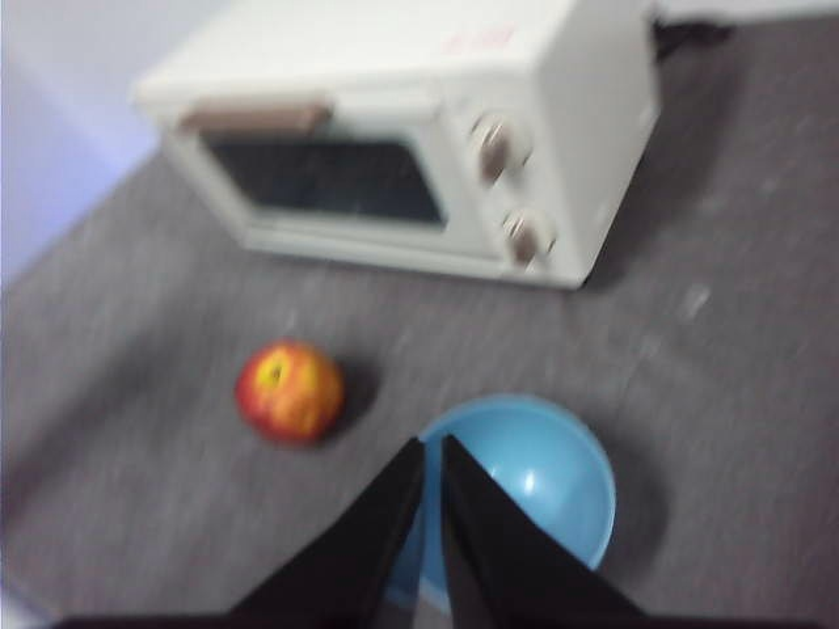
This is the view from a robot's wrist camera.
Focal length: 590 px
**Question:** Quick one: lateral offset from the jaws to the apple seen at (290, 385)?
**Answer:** Left 4 inches

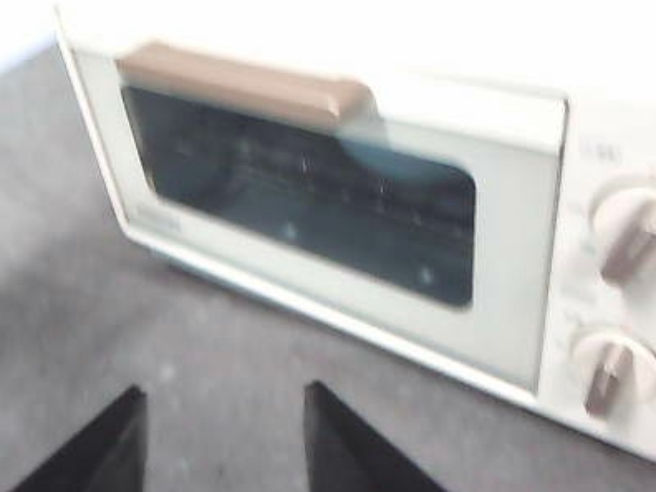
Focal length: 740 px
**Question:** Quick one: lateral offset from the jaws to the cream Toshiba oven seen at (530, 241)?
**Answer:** Right 5 inches

